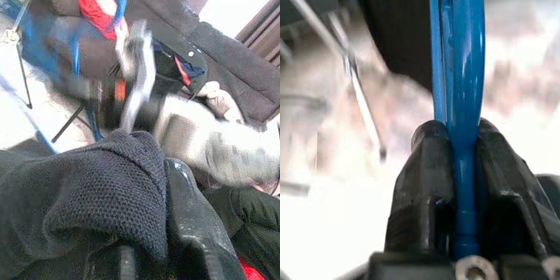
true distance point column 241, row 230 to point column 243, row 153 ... 26 inches
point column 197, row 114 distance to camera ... 10 inches
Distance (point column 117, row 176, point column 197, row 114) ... 8 inches
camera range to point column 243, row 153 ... 10 inches
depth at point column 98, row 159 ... 3 inches
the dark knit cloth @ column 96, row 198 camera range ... 2 inches
